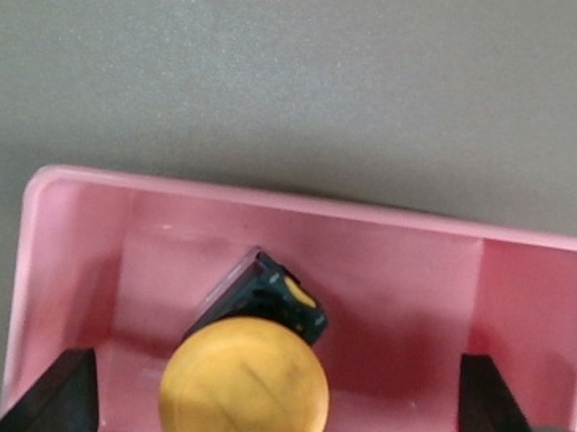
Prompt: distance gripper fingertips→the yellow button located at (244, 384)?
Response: 2.6 cm.

